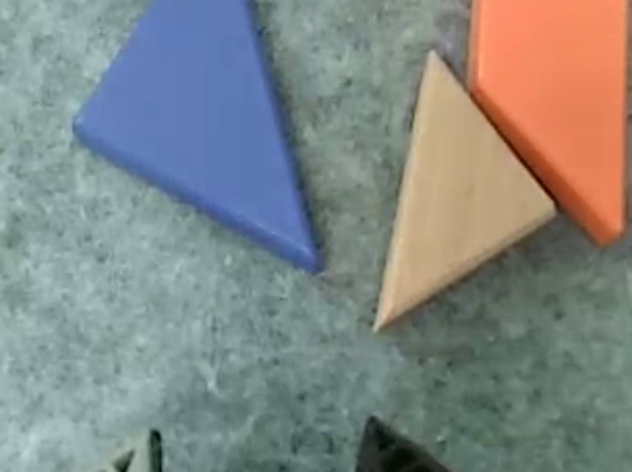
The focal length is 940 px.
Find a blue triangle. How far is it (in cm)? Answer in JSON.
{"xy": [199, 96], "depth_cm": 16.1}
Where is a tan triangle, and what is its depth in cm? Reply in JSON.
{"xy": [456, 199], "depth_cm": 15.6}
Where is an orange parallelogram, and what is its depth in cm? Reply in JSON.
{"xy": [554, 32], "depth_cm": 16.3}
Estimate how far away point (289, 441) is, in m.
0.16
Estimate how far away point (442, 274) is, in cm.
15.4
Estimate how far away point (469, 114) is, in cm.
15.9
